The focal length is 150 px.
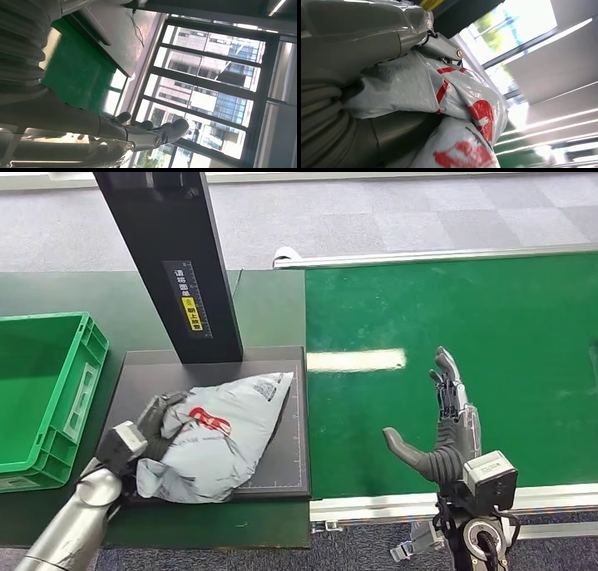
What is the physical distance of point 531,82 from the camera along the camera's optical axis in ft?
10.388

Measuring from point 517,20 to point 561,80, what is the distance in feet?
4.928

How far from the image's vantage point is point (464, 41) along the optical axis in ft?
10.470

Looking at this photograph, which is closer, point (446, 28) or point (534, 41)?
point (446, 28)

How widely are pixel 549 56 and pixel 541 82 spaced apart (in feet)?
2.031

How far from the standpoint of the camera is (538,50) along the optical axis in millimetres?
2735

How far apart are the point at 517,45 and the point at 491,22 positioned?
69.1 cm

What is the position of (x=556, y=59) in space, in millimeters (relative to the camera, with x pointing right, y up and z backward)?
(1929, 477, -2717)

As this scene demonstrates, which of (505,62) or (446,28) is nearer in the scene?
(446,28)

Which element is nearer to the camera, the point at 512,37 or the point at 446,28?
the point at 446,28

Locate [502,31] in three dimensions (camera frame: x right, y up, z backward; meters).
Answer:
(0.974, 1.008, -2.811)

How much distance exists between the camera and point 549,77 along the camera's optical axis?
2987 mm

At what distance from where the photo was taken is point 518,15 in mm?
2549

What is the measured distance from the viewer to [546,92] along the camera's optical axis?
3202mm

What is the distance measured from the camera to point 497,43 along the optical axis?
2.991 metres

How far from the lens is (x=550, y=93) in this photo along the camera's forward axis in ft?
10.522

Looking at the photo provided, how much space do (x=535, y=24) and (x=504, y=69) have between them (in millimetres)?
998

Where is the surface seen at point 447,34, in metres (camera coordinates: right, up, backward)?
(-0.006, 0.111, -0.328)

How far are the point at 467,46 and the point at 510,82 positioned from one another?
123.3 centimetres

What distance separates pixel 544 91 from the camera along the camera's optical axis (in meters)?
3.221

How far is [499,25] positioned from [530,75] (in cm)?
120.8
